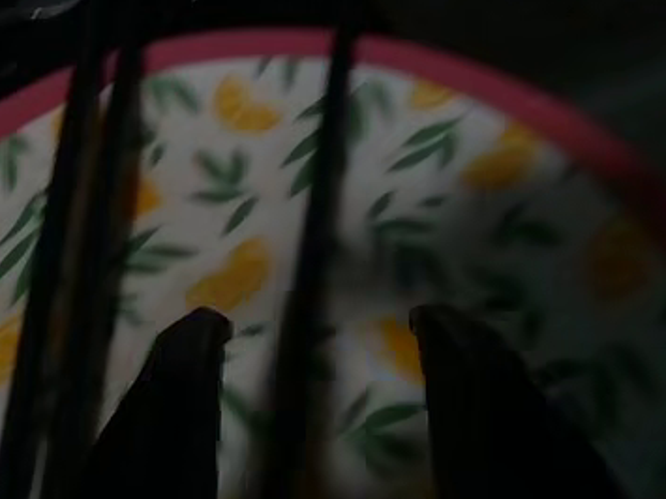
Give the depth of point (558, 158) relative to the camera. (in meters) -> 0.169
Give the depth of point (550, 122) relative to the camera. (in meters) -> 0.173
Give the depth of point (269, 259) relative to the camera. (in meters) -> 0.175
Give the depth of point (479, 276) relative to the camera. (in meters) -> 0.166
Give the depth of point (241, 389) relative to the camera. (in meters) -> 0.159
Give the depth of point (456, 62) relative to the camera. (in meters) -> 0.184
